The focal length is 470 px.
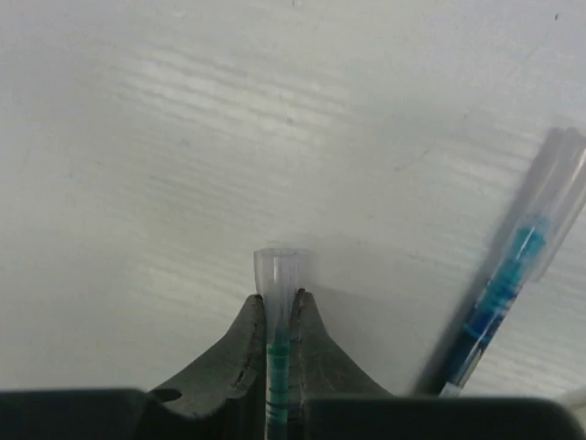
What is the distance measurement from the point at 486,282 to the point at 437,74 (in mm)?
63

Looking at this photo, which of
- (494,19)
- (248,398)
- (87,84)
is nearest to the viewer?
(248,398)

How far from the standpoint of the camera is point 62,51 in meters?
0.152

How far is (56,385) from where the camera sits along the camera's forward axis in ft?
0.563

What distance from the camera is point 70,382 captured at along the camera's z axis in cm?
17.1

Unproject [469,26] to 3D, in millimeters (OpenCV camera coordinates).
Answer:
(49, -54, 133)

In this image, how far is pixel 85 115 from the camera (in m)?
0.154

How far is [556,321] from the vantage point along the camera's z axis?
0.461 ft

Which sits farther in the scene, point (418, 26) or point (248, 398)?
point (418, 26)

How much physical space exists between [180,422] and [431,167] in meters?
0.116

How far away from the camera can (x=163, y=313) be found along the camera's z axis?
6.31 inches

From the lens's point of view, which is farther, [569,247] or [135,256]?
[135,256]

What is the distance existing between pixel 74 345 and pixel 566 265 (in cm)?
16.6

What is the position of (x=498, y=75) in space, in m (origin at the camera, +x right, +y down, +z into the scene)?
(0.058, -0.041, 0.133)

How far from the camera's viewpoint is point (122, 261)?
16.0 cm

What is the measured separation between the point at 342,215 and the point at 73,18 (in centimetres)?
10.4

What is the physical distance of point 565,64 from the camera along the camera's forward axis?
130 mm

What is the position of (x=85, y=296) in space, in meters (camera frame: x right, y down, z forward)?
(-0.073, 0.027, 0.164)

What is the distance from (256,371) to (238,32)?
10.1 centimetres

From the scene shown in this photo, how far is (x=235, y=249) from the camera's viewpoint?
0.153 meters

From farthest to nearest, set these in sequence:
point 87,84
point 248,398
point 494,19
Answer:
point 87,84, point 494,19, point 248,398

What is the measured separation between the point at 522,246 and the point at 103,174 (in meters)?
0.133
